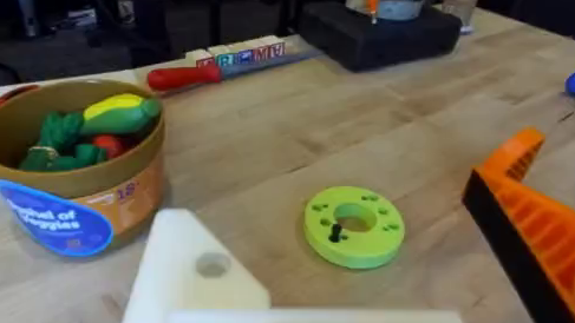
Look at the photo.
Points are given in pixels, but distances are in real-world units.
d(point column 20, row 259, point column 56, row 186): 10.1 cm
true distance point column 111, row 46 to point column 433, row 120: 255.4 cm
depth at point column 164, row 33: 155.8 cm
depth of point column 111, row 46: 266.6 cm
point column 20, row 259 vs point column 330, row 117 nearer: point column 20, row 259
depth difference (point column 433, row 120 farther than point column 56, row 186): 29.0 cm
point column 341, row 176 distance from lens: 46.4 cm
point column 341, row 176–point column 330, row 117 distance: 12.0 cm
